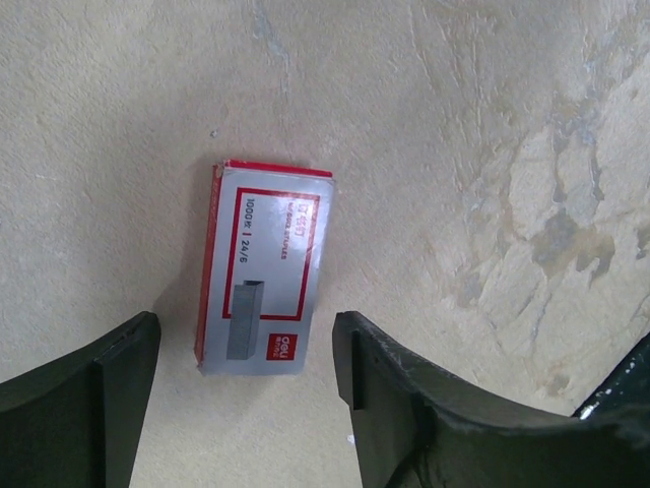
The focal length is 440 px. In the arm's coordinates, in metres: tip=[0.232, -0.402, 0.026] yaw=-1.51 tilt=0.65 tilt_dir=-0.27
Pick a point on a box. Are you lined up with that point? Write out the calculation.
Box: pixel (269, 208)
Where the gripper would land if it went straight down: (251, 322)
Gap right in the picture ≈ 0.004 m
Gap up in the picture ≈ 0.040 m
Picture right, in the arm's axes = (cos(yaw), sin(yaw)) = (cos(-1.51), sin(-1.51)) = (0.061, -0.998)
Picture up, in the arm's axes = (-sin(yaw), cos(yaw)) = (0.998, 0.061)
Move = gap right * picture right + gap up * picture up = 0.004 * (0.061, -0.998) + 0.040 * (0.998, 0.061) = (0.040, -0.002) m
Target = tip + move = (0.232, -0.402) + (0.040, -0.002) = (0.272, -0.404) m
Length of the move = sqrt(0.040^2 + (-0.002)^2) = 0.040 m
Lined up (within 0.02 m)? 0.040 >= 0.02, so no
